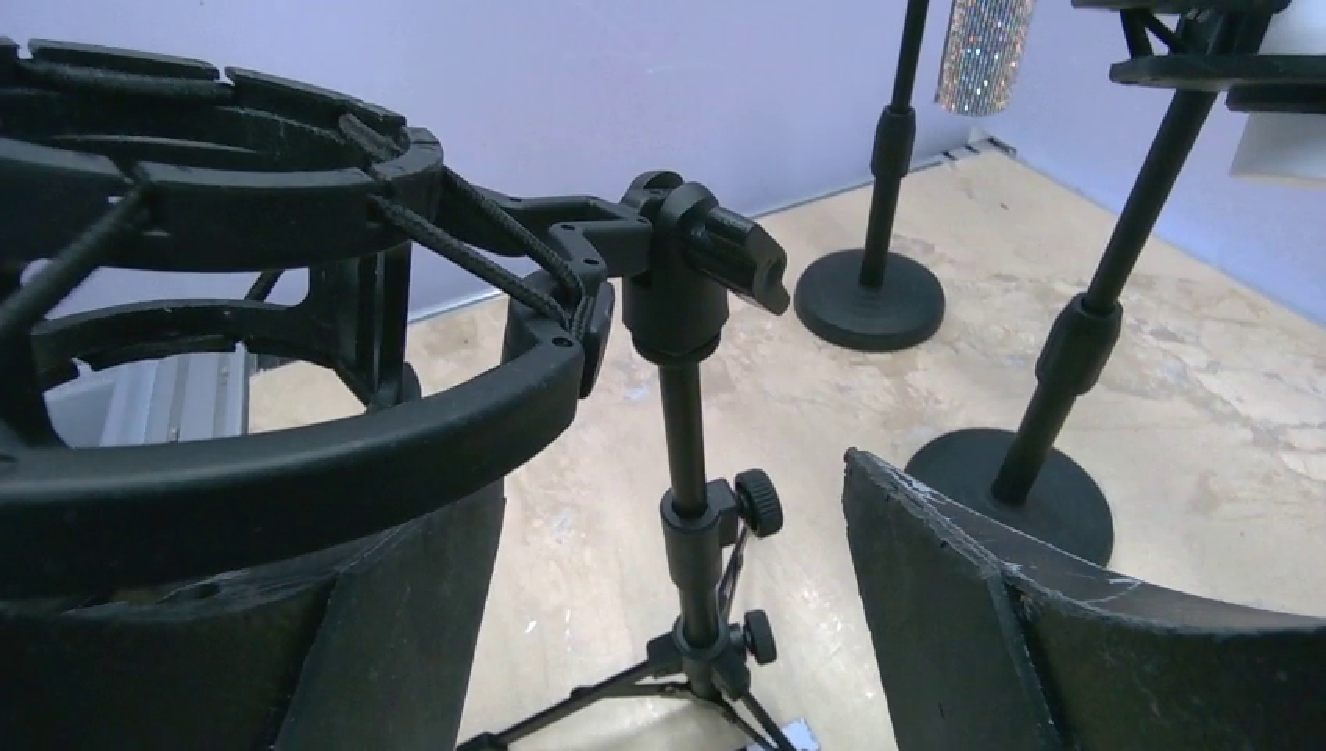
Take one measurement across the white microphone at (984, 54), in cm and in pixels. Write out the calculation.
True size ≈ 3.7 cm
Opposite edges: (945, 48), (1019, 61)
Size in pixels = √((1019 − 945)² + (61 − 48)²) = 75 px
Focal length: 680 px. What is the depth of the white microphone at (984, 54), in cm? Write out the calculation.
Depth = focal length × true size / size in pixels = 680 × 3.7 / 75 = 33.5 cm
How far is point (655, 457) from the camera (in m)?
0.424
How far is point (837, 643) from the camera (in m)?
0.332
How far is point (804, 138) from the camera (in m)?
0.657
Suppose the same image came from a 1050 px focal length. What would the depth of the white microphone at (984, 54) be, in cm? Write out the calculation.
Depth = focal length × true size / size in pixels = 1050 × 3.7 / 75 = 51.8 cm
